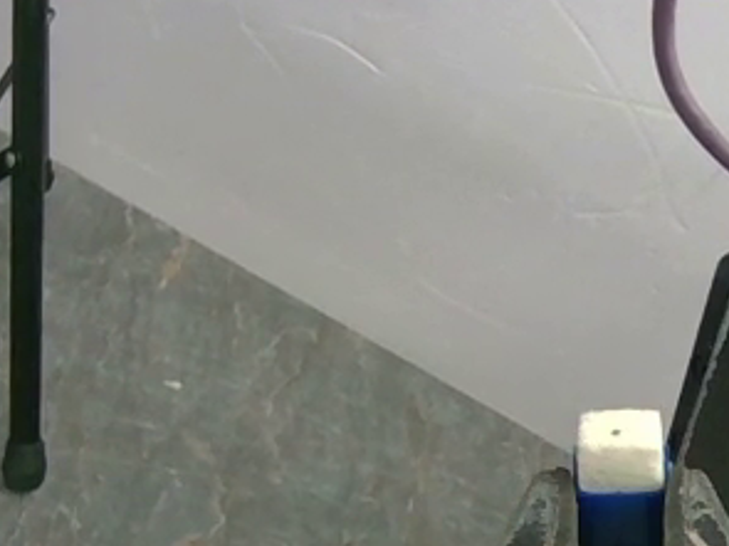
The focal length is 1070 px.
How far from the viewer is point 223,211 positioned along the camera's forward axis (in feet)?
2.707

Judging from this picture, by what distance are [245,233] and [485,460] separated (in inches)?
9.60

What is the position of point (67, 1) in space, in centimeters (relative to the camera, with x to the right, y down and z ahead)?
(-18.9, -17.9, 80.2)

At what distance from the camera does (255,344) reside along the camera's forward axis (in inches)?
28.94

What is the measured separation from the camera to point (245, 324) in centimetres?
74.6

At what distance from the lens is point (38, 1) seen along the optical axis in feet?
1.664

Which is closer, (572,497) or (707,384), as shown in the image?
(572,497)

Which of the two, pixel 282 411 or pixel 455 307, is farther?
pixel 455 307

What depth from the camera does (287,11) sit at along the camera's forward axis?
75.7cm

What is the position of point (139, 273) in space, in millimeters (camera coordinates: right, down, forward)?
(-138, 2, 745)

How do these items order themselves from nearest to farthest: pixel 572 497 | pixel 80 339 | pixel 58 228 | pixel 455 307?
pixel 572 497
pixel 80 339
pixel 58 228
pixel 455 307

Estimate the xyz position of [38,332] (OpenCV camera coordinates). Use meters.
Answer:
(-0.145, 0.029, 0.545)

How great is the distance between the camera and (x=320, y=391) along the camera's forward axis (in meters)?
0.724

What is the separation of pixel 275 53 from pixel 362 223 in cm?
12.8

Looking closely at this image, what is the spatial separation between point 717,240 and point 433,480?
0.843 feet

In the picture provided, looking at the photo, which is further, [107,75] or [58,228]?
[107,75]

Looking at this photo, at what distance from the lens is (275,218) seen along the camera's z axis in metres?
0.816

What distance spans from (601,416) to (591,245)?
632mm

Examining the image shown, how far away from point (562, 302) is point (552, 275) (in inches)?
0.87

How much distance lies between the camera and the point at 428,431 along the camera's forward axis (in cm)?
73.5

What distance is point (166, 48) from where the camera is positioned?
2.600 ft

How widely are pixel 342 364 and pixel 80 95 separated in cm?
26.3

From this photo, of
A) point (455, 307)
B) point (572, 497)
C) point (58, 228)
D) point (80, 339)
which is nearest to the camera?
point (572, 497)
